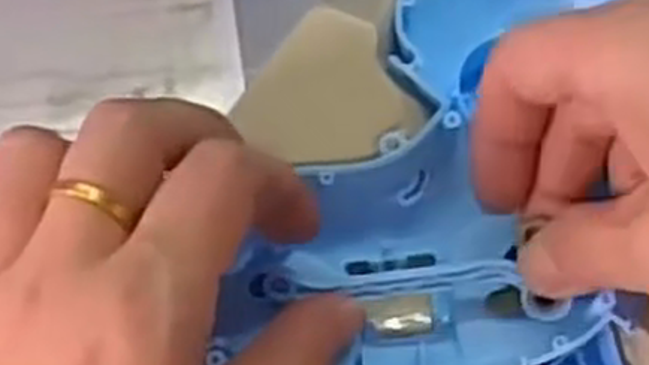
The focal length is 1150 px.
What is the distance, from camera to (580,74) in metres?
0.243

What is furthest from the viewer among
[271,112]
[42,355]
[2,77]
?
[2,77]

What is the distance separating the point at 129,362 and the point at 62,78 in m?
0.154

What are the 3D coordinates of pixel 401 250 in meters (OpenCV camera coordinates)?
(0.021, 0.019, 0.318)

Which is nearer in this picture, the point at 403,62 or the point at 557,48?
the point at 557,48

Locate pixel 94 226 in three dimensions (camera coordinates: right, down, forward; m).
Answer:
(-0.048, 0.009, 0.246)

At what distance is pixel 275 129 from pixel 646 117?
0.345 ft

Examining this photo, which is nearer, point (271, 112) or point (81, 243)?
point (81, 243)

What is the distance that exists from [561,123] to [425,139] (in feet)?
0.131

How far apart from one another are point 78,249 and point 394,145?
92mm

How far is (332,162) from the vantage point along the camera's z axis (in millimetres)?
297

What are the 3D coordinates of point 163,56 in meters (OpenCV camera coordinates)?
(-0.049, -0.038, 0.359)

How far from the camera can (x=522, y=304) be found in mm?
296

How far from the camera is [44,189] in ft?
0.834

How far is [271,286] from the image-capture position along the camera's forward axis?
30.1 centimetres

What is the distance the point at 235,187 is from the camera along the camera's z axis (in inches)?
9.94

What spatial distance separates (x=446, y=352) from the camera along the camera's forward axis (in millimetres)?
304

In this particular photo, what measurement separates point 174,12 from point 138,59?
1.8cm

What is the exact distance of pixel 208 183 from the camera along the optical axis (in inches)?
9.81

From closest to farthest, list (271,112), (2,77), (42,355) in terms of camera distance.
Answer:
(42,355) < (271,112) < (2,77)

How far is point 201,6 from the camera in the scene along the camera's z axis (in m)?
0.363

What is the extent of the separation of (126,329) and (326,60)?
0.106 meters
